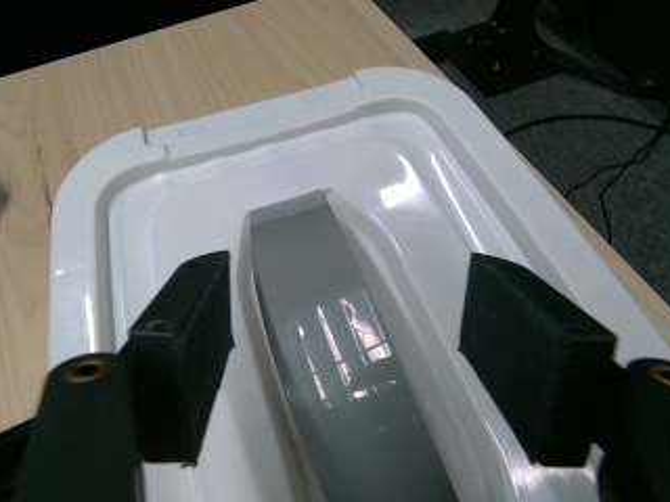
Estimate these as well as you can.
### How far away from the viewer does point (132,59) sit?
The camera is 41.8 cm from point (132,59).

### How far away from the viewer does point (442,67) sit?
The camera is 144.7 cm from point (442,67).

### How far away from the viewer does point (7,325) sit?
The camera is 27.7 cm from point (7,325).

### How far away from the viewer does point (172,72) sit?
The camera is 40.8 cm from point (172,72).

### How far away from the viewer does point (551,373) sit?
The camera is 7.1 cm from point (551,373).

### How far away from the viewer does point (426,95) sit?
The camera is 18.9 cm from point (426,95).

